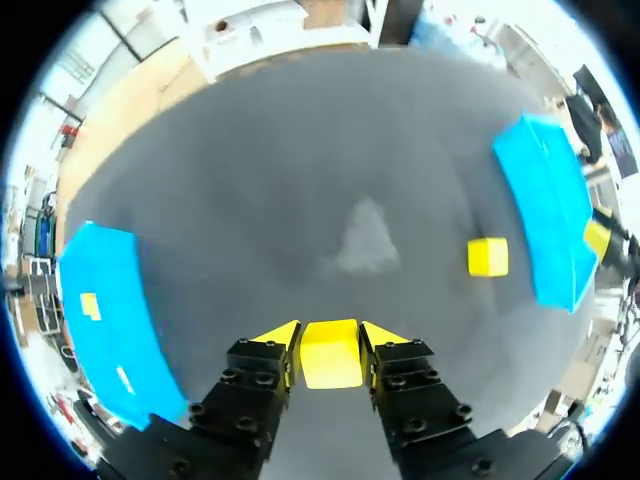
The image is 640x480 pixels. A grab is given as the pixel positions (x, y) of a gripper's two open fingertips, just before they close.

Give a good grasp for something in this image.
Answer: [[479, 294], [482, 221]]

